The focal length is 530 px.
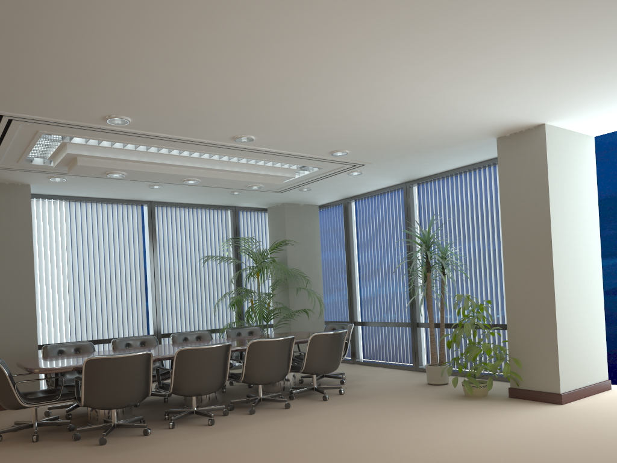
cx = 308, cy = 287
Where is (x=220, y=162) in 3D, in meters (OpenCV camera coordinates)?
(-1.09, -1.57, 6.64)

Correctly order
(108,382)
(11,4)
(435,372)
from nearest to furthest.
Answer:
(11,4) → (108,382) → (435,372)

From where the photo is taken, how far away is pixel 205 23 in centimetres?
330

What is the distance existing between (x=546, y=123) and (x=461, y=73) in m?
1.99

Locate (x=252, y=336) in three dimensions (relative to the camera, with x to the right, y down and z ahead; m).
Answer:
(-0.81, 0.71, 7.74)

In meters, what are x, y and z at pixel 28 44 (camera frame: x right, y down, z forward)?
(-1.82, -1.58, 3.45)

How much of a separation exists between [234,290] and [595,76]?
614 centimetres

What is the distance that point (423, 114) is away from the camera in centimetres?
525

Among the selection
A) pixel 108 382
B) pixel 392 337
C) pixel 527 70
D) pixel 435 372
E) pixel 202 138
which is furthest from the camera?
pixel 392 337

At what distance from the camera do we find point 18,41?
3.40m

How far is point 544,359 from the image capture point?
5.85 metres

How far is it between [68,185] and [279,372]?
415 cm

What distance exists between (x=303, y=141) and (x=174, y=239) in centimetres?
418

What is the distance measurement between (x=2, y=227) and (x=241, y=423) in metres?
4.35

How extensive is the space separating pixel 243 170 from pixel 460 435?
4.14 m

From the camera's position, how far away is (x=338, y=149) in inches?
250

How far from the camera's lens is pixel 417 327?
27.8ft

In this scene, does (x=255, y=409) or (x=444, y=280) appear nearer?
(x=255, y=409)

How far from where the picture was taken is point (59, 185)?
24.6ft

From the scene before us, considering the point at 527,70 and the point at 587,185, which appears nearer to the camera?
the point at 527,70

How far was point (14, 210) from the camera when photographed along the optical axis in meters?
7.22

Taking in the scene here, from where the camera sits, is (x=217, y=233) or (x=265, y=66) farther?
(x=217, y=233)

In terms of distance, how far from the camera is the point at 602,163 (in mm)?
28356
